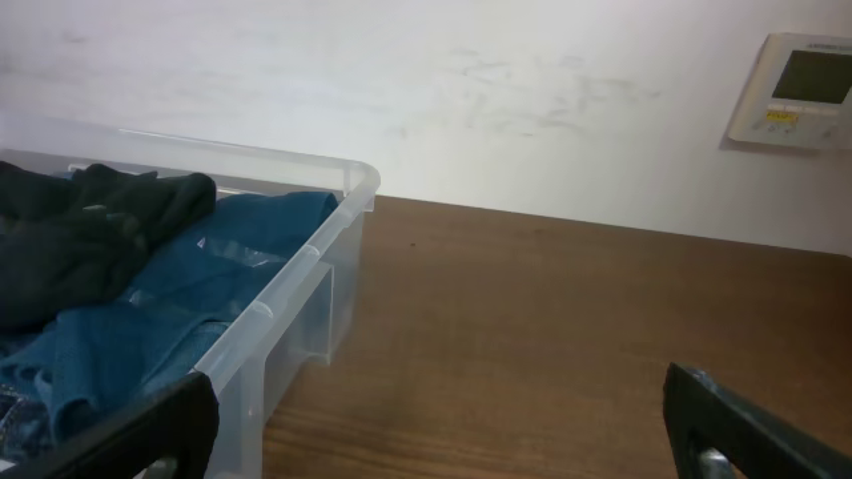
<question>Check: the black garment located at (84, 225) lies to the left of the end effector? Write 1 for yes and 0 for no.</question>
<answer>1</answer>
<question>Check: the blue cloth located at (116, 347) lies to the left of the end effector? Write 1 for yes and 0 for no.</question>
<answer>1</answer>
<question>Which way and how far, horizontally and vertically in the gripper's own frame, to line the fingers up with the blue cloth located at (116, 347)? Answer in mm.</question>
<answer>Move 147 mm left and 62 mm down.</answer>
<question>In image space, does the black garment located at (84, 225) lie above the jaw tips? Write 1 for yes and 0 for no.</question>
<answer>1.</answer>
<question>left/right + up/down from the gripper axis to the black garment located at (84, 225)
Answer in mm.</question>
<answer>Go 196 mm left and 25 mm down.</answer>
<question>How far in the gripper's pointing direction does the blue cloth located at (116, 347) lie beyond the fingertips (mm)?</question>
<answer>91 mm in the pointing direction.</answer>
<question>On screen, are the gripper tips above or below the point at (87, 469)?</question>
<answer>The gripper tips appear above the point at (87, 469) in the 2D image.</answer>
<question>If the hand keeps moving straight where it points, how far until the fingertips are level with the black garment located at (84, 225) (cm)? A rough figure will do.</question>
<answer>15 cm ahead.</answer>
